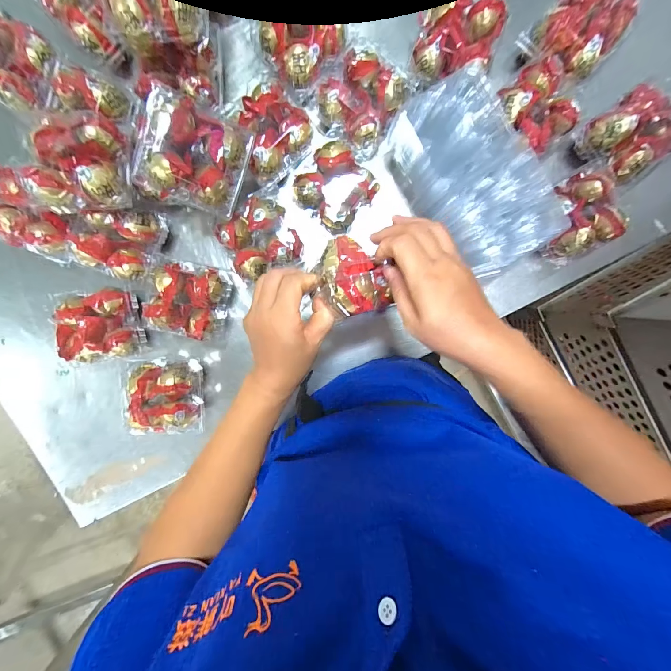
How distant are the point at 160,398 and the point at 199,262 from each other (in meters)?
0.219

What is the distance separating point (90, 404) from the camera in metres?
0.530

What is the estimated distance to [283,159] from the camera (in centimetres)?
45.8

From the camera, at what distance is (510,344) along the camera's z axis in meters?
0.259

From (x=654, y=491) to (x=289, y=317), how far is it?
1.056 ft

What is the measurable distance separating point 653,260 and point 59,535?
2.089 meters

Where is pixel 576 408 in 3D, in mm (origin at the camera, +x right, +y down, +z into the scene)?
(204, 61, 266)

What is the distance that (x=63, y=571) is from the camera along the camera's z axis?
4.301 ft

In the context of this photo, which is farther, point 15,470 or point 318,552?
point 15,470

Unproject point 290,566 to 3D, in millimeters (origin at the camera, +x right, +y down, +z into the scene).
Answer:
(-27, 138, 189)

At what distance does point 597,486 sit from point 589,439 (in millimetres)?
36

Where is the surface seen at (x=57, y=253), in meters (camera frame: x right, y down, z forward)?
(-0.403, -0.119, 0.457)

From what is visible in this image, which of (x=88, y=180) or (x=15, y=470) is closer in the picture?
(x=88, y=180)

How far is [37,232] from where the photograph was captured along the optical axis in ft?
1.440

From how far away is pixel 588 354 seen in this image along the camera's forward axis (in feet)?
1.764

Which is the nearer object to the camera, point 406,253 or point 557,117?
point 406,253

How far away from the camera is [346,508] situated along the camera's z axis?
219 millimetres

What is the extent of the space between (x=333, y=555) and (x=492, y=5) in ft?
2.077

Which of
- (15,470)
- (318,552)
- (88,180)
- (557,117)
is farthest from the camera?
(15,470)

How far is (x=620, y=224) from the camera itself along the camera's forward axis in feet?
1.418

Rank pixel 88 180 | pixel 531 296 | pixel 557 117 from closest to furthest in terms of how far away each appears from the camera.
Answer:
pixel 88 180, pixel 557 117, pixel 531 296

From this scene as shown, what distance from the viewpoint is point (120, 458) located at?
1.704 ft

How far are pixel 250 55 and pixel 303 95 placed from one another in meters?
0.121
